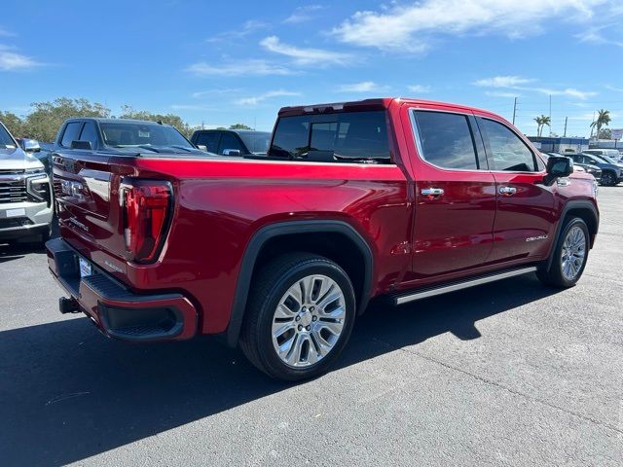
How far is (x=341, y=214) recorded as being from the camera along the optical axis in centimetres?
326

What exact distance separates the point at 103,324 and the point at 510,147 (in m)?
3.92

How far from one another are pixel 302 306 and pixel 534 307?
2.92 meters

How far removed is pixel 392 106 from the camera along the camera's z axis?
383cm

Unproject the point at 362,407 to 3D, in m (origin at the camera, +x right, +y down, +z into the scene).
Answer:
(0.31, 1.06, 3.05)

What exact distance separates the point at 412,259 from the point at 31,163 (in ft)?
18.3

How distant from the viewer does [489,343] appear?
4059 mm

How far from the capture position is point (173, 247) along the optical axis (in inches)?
103

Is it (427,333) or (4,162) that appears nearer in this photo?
(427,333)

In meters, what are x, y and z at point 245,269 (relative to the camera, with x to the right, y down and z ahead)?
(-0.38, 0.21, 2.90)

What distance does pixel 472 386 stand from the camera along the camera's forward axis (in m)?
3.33

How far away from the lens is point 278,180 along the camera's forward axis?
297 centimetres

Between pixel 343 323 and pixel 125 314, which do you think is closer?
pixel 125 314

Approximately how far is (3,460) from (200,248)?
1419mm

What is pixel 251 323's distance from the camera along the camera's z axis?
3.03 metres

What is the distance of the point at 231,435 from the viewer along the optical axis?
2.75 metres

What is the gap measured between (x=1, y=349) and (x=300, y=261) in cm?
245

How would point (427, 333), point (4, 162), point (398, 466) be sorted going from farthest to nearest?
point (4, 162)
point (427, 333)
point (398, 466)

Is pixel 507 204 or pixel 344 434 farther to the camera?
pixel 507 204

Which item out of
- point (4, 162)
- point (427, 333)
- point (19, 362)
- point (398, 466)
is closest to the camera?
point (398, 466)

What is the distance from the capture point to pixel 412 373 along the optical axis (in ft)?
11.5

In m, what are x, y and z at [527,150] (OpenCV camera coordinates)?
(2.15, -0.83, 4.98)

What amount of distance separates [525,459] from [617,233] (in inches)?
363
